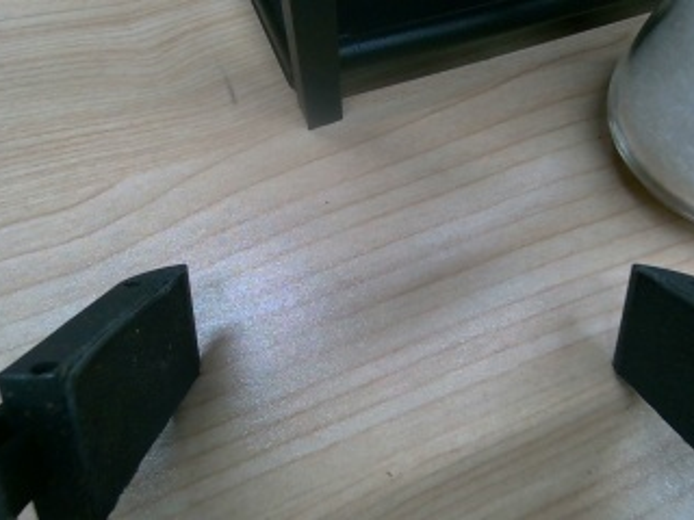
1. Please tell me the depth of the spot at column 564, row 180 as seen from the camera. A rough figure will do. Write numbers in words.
eight centimetres
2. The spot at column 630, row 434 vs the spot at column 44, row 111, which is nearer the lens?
the spot at column 630, row 434
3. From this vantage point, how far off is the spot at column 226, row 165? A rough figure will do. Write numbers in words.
nine centimetres
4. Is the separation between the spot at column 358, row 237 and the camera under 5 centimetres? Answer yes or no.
no
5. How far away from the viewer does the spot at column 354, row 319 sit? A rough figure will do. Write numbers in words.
seven centimetres
